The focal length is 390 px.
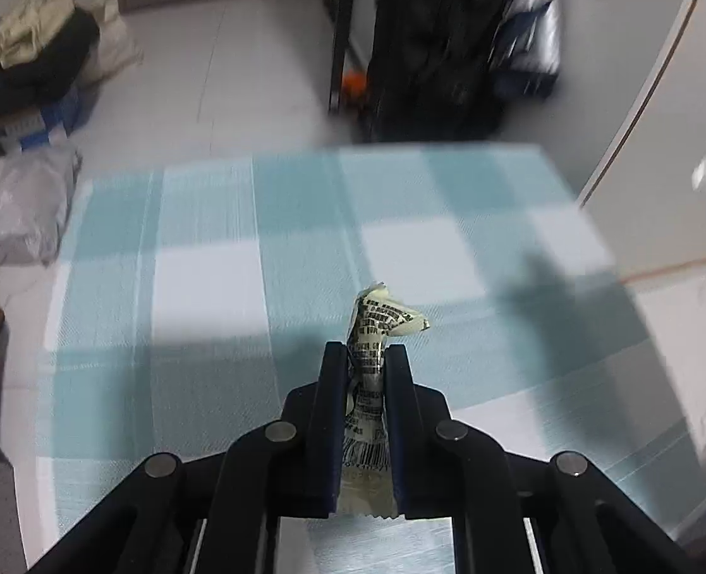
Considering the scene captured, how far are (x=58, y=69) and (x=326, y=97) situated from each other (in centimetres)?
78.8

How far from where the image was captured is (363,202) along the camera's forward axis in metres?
0.277

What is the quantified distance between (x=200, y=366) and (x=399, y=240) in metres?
0.152

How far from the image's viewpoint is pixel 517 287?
0.251m

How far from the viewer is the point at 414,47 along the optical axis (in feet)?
1.253

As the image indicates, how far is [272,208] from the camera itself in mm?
266

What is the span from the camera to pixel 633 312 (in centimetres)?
24.8

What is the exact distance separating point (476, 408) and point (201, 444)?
0.493 ft

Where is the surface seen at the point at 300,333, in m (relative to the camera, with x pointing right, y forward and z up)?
(-0.030, 0.220, -0.027)

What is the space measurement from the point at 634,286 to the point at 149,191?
36.02 inches

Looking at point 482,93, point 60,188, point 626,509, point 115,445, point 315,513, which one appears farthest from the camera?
point 60,188

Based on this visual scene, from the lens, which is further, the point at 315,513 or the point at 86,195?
the point at 86,195

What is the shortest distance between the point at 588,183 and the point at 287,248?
1.064 feet

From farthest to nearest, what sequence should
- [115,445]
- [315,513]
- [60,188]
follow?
[60,188]
[115,445]
[315,513]

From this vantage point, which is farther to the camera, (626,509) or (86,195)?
(86,195)

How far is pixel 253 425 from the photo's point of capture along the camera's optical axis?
0.189m

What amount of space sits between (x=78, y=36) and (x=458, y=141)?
1.066 metres

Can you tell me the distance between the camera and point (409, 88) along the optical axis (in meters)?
0.422

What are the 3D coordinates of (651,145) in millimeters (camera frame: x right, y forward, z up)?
(340, 324, 154)

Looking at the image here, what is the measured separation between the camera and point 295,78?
112.8cm

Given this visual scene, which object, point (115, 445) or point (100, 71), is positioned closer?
point (115, 445)

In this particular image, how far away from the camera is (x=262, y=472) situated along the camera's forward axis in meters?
0.065

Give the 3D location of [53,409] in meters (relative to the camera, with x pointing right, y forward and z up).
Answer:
(-0.176, 0.171, -0.075)
